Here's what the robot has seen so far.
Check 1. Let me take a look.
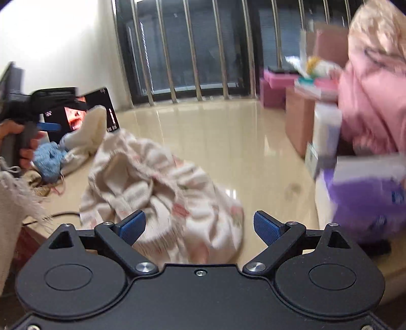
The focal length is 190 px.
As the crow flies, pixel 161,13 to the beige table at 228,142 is 71.7 cm.
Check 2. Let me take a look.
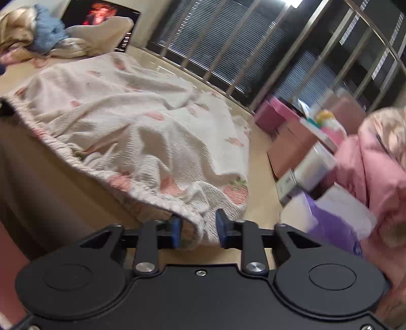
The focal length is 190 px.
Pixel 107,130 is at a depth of 16.2 cm.
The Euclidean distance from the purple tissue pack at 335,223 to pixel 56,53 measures 60.8 cm.
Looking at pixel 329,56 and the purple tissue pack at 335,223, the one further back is pixel 329,56.
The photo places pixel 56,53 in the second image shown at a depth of 28.6 cm.
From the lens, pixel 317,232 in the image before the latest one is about 7.8 cm away.
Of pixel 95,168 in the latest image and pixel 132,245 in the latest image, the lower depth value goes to pixel 132,245 in the latest image.
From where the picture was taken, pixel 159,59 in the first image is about 83.3 cm away.
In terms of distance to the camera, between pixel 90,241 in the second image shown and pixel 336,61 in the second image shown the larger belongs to pixel 336,61 in the second image shown.
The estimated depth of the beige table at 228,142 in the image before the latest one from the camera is 46.2 cm.
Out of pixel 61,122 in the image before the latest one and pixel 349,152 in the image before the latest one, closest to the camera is pixel 349,152 in the image before the latest one.
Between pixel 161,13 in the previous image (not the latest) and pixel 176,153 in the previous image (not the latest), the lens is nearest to pixel 176,153 in the previous image (not the latest).
